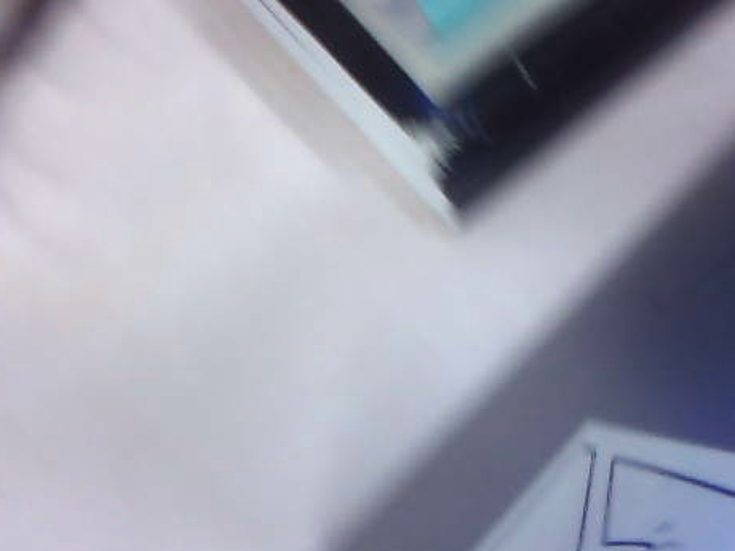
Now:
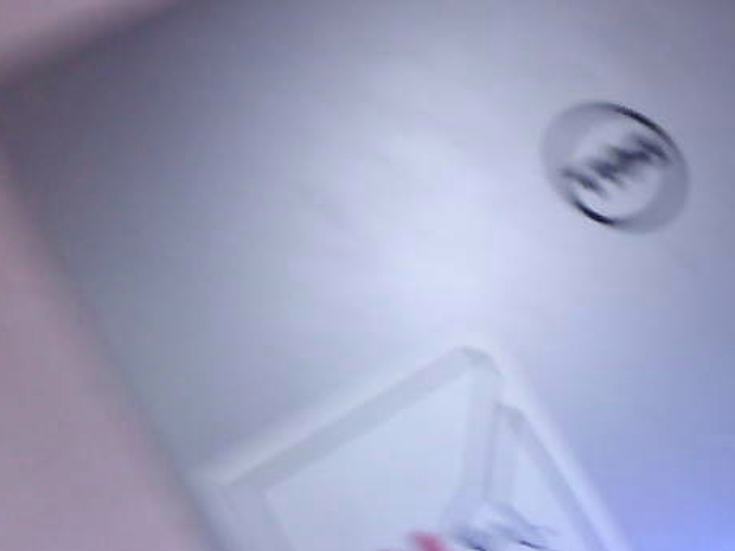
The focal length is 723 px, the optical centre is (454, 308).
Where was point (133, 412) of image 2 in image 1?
out of view
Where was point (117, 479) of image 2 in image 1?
out of view
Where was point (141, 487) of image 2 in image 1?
out of view
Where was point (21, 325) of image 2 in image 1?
out of view
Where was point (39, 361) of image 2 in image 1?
out of view
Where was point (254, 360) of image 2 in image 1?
out of view
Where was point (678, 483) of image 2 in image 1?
out of view
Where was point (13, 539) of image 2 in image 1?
out of view
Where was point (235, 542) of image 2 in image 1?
out of view
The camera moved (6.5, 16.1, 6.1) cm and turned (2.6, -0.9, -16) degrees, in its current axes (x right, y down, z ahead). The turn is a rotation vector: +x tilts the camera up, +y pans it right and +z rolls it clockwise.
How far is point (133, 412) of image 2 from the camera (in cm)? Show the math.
In image 1: out of view, so can't triangulate
Depth ≈ 19.6 cm
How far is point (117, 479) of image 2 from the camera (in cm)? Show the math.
In image 1: out of view, so can't triangulate
Depth ≈ 19.8 cm
